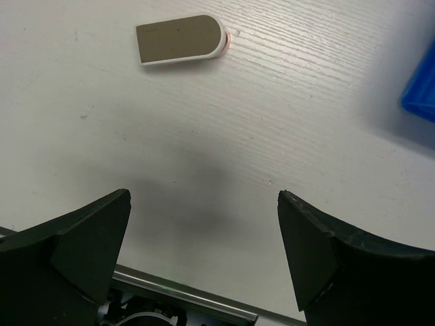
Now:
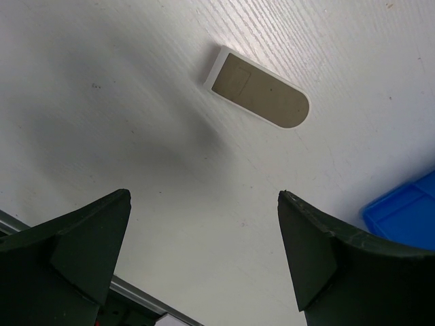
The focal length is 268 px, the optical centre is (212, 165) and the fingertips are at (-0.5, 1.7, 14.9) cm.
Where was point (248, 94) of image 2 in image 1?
[165, 46]
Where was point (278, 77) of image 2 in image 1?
[177, 17]
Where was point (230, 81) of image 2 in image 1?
[147, 46]
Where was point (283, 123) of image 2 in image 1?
[207, 49]
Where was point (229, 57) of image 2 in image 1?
[137, 29]
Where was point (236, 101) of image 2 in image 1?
[160, 58]
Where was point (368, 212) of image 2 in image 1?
[407, 100]
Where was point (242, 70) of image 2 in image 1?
[150, 31]
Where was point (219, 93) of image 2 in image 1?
[146, 60]
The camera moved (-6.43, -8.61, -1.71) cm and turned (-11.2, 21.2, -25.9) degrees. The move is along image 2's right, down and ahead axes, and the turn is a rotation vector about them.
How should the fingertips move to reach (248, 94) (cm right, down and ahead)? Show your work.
Match in image 1: (165, 46)
Lens distortion: small
With the camera's turn undone = (165, 46) rotated by (11.2, -21.2, 25.9) degrees = (129, -77)
Disparity in y = -77 - 94 = -171 px
Pixels from centre = -77 - 165 = -242 px
Depth = (focal length × move down - pixels from centre × move ahead) / disparity = (268 × (-8.61) - (-242) × (-1.71)) / (-171) = (-2307.48 - 413.82) / (-171) = -2721.3 / (-171) = 15.9 cm
Right of the camera = (x - centre x) × depth / focal length = (248 - 212) × 15.9 / 268 = 2.1 cm
Down from the camera = (y - centre y) × depth / focal length = (94 - 165) × 15.9 / 268 = -4.2 cm
From the fingertips = (right, down, depth) - fingertips = (2.1, -4.2, 15.9) - (-0.5, 1.7, 14.9) = (2.6, -5.9, 1.0) cm
Is that point where the fingertips would close? no
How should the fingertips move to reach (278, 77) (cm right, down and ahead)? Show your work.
Match in image 1: (177, 17)
Lens distortion: small
With the camera's turn undone = (177, 17) rotated by (11.2, -21.2, 25.9) degrees = (159, -101)
Disparity in y = -101 - 77 = -178 px
Pixels from centre = -101 - 165 = -266 px
Depth = (focal length × move down - pixels from centre × move ahead) / disparity = (268 × (-8.61) - (-266) × (-1.71)) / (-178) = (-2307.48 - 454.86) / (-178) = -2762.34 / (-178) = 15.5 cm
Right of the camera = (x - centre x) × depth / focal length = (278 - 212) × 15.5 / 268 = 3.8 cm
Down from the camera = (y - centre y) × depth / focal length = (77 - 165) × 15.5 / 268 = -5.1 cm
From the fingertips = (right, down, depth) - fingertips = (3.8, -5.1, 15.5) - (-0.5, 1.7, 14.9) = (4.3, -6.8, 0.6) cm
Is that point where the fingertips would close? no
